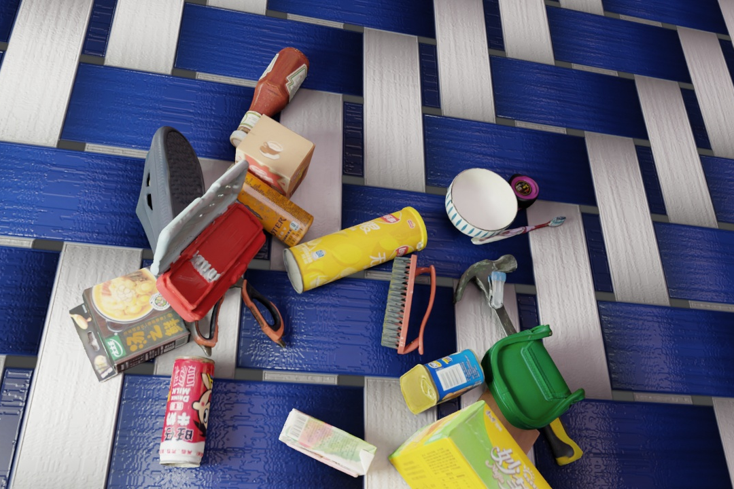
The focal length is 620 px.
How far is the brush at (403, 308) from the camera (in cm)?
92.4
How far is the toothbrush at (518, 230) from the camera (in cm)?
105.4
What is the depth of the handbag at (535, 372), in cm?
88.1
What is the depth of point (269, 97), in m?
1.00
